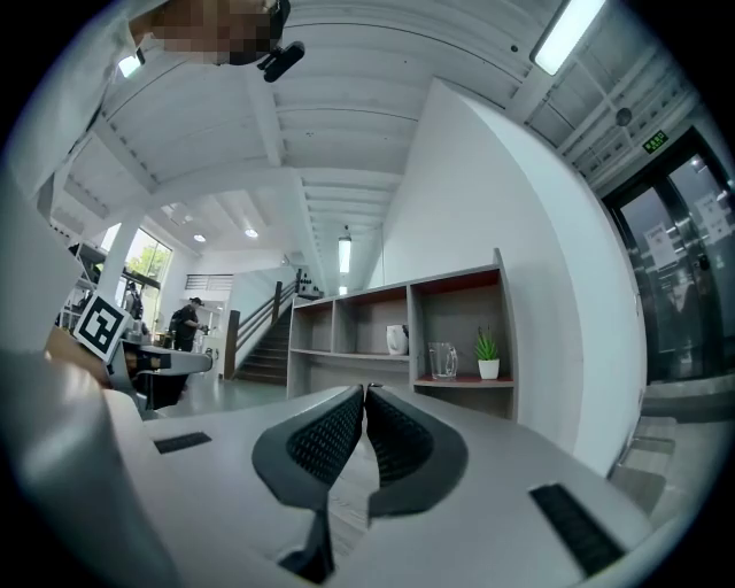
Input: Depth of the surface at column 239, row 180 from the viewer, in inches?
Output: 53.7in
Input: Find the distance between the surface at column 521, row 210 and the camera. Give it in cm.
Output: 39.9cm
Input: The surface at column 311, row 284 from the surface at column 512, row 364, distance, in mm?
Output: 4536mm
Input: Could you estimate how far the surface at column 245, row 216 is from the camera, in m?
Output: 2.523m
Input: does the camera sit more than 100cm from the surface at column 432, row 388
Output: no
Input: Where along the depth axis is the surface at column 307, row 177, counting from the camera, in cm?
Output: 170.7cm
